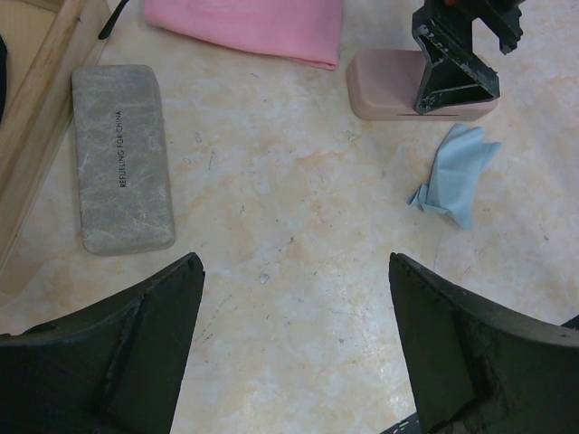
From the light-blue cloth at pixel 463,155 to the pink cloth at pixel 298,31 it is 220 millimetres.
From the image, the width of the grey felt case is estimated at 66 millimetres.
Taking its longest dimension, the grey felt case measures about 159 millimetres.
Between the pink cloth at pixel 298,31 and the grey felt case, the more distant from the lens is the pink cloth.
